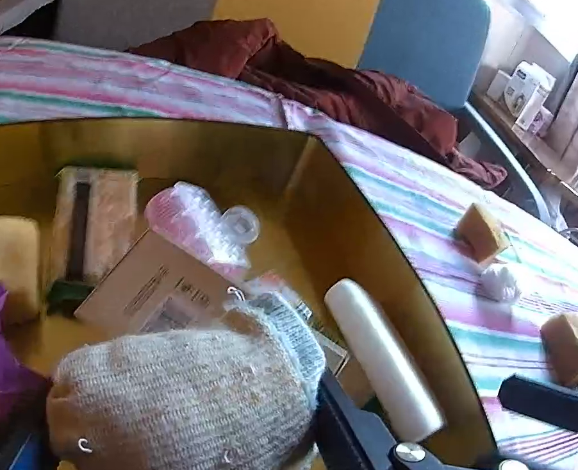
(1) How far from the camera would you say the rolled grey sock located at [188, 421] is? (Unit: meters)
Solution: 0.080 metres.
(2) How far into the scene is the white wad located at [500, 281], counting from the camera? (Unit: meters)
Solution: 0.357 metres.
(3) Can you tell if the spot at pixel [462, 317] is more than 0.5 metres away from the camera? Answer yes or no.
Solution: No.
